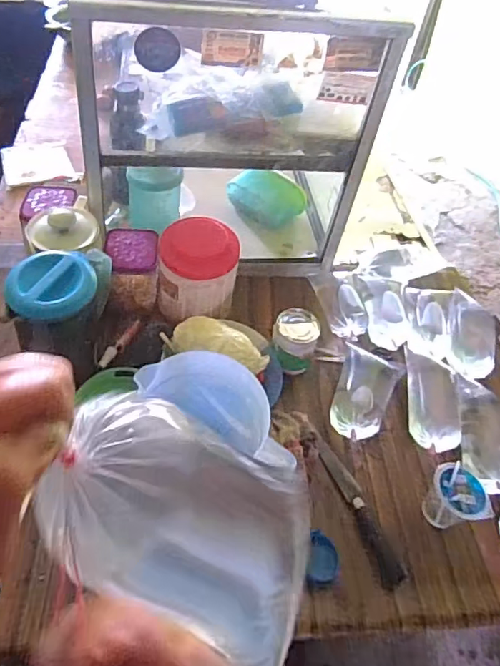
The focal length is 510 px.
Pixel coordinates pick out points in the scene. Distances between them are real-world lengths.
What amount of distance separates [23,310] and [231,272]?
363 millimetres

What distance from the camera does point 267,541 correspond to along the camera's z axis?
27.3 cm

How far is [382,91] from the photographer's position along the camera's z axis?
77.6cm

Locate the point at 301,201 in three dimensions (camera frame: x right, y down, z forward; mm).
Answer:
(115, -301, 1119)

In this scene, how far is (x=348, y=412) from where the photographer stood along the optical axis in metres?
0.870

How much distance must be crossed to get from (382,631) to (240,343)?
417 mm

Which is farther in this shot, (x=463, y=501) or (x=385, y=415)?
(x=385, y=415)

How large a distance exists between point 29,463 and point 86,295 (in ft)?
1.911

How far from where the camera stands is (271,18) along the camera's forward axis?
658 millimetres

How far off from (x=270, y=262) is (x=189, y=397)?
0.486 m

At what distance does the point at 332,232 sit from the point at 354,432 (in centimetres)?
39.2

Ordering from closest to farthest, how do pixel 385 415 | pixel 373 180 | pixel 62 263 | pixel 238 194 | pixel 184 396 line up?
pixel 184 396 → pixel 62 263 → pixel 385 415 → pixel 238 194 → pixel 373 180

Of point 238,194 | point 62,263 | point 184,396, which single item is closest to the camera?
point 184,396

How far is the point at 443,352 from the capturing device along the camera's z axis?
39.31 inches

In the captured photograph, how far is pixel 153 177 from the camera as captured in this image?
89.3 cm

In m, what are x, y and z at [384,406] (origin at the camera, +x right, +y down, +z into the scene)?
(0.223, 0.111, 0.925)

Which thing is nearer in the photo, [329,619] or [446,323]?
[329,619]

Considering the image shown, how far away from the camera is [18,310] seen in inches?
26.78

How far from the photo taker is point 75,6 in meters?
0.603

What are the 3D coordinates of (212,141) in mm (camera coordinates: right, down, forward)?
(-64, -336, 838)

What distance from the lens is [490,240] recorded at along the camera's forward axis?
258.2cm

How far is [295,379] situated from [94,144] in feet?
1.780

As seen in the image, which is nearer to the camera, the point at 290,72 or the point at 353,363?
the point at 290,72
